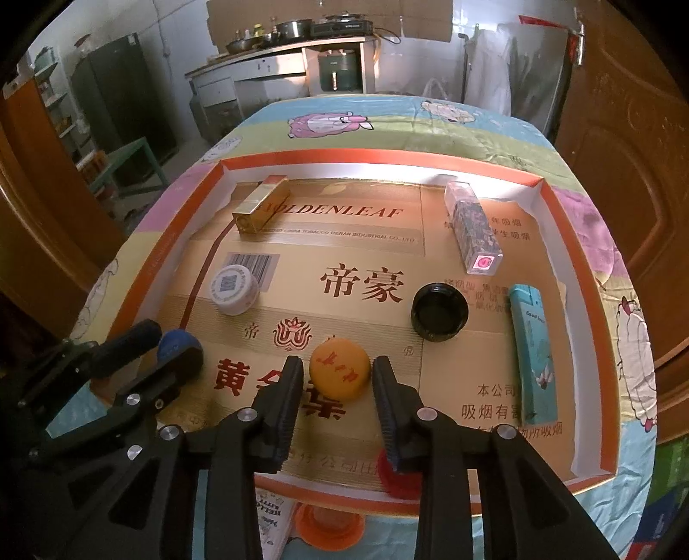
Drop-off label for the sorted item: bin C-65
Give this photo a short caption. Robot gripper over a tray of small items
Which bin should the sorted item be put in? The sorted item should go in bin C-65.
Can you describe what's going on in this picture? A black two-fingered gripper is reaching into a shallow cardboard box lid or tray that holds bottle caps and small boxes. The tray sits on a table with a colourful cartoon-patterned cloth. Behind it is a room with a counter holding pots and a stove.
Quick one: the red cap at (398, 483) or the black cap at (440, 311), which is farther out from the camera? the black cap
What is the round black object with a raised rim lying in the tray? A black bottle cap
